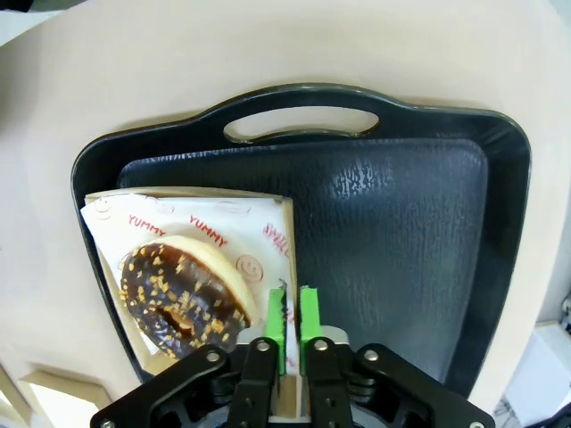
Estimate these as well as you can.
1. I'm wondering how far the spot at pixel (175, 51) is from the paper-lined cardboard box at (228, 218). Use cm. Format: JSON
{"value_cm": 11.0}
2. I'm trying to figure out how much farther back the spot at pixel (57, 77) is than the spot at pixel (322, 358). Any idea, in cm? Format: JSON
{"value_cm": 7.8}
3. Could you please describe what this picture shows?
A gripper with green-tipped fingers is at the edge of a paper-lined box holding a chocolate-glazed donut, which sits on a black tray on a pale table.
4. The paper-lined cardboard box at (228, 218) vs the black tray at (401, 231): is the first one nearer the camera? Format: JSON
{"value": true}
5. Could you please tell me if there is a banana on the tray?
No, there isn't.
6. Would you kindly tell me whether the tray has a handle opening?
Yes, it does.
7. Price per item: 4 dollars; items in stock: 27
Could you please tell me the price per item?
4 dollars
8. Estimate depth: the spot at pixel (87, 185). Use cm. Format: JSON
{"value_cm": 17.4}
